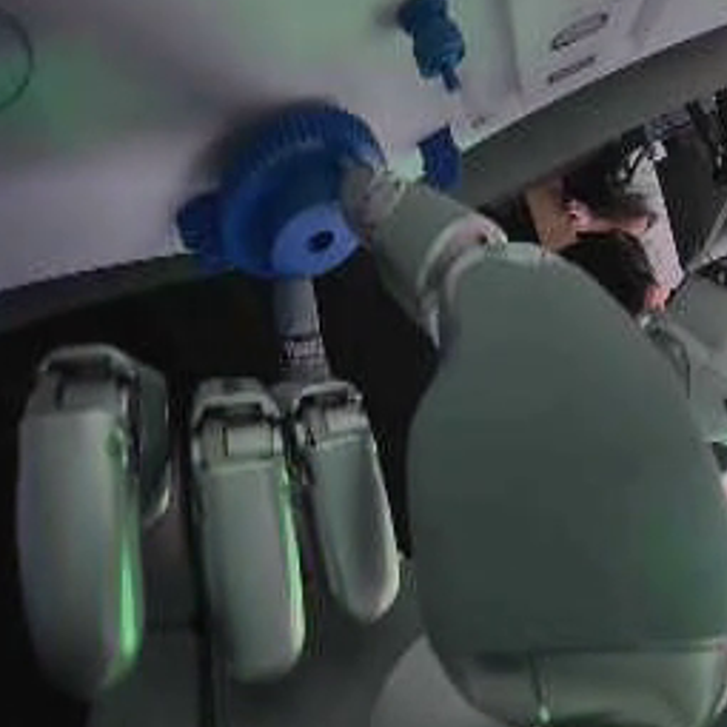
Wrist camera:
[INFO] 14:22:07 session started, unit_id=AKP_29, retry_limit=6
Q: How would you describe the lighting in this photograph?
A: The lighting is dim, with a greenish tint on several surfaces.
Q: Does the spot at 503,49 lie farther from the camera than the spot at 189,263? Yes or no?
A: no
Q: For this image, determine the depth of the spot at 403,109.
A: 14.8 cm
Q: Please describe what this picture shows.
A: A grey robotic hand is touching a round, ridged blue part on a pale surface, with other blue parts nearby and people partly visible in the background.
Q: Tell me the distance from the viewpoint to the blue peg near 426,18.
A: 8.6 cm
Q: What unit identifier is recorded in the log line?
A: AKP_29
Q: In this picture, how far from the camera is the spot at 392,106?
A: 14.1 cm
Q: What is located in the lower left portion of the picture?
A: The grey fingers of a robotic hand are located there.
